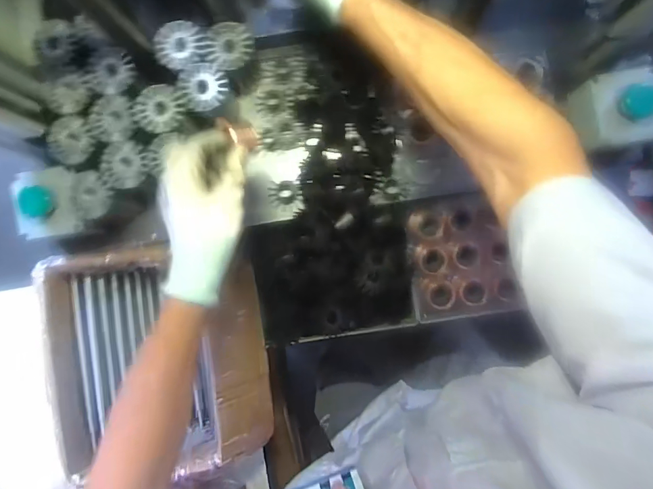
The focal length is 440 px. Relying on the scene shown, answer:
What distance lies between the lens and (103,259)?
56.3 centimetres

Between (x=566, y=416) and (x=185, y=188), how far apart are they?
32.4 cm

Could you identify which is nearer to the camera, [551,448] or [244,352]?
[551,448]

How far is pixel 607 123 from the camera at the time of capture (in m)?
0.490

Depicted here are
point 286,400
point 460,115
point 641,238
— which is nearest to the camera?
point 641,238

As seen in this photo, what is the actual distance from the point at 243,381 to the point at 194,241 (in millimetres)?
263

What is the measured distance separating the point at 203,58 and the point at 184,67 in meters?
0.023

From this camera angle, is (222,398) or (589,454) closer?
(589,454)

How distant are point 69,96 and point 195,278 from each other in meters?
0.287

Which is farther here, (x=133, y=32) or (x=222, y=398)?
(x=222, y=398)

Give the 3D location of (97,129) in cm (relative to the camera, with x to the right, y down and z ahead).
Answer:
(-26.2, -13.1, 50.0)

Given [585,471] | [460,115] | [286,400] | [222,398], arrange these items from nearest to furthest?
[585,471] < [460,115] < [222,398] < [286,400]

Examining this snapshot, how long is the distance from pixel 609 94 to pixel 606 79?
17 millimetres

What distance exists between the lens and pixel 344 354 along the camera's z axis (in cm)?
120.2

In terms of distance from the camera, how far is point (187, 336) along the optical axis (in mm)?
388

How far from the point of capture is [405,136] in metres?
0.545

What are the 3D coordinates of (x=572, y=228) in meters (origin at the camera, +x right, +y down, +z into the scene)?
(0.149, -0.010, 0.265)

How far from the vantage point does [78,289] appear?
0.587 meters

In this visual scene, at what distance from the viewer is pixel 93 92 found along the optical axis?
0.494m

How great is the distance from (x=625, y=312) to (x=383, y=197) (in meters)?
0.352

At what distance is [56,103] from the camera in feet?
1.629

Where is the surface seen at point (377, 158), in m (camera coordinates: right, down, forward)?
(0.065, -0.110, 0.557)

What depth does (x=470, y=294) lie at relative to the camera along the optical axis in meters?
0.580
